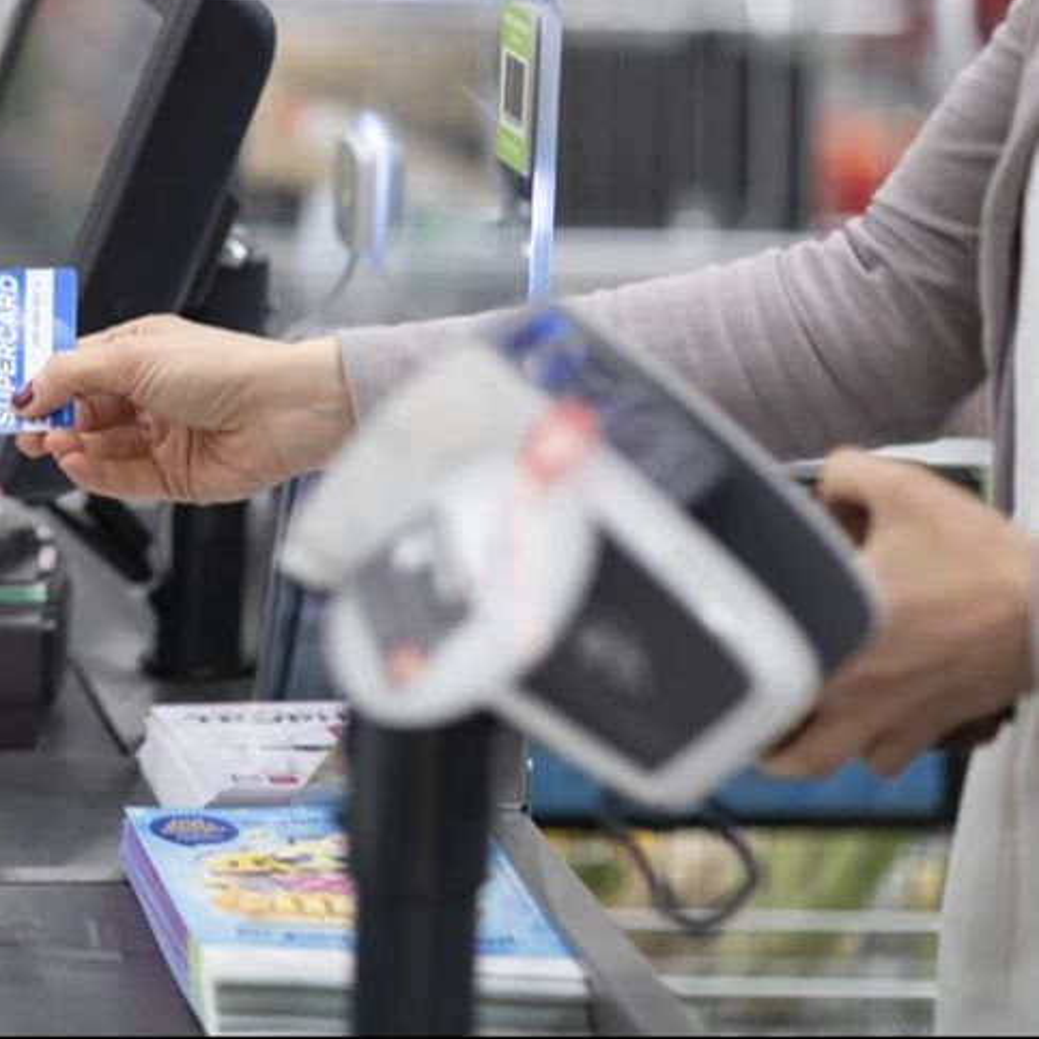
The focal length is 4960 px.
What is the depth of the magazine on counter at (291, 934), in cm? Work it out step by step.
Endpoints: (147, 926), (556, 926)
Physical span ≈ 14.6 cm
Apparent span = 556 - 147 = 409 px
Distance = focal length · physical span / apparent span = 4960 · 14.6 / 409 = 177.1 cm
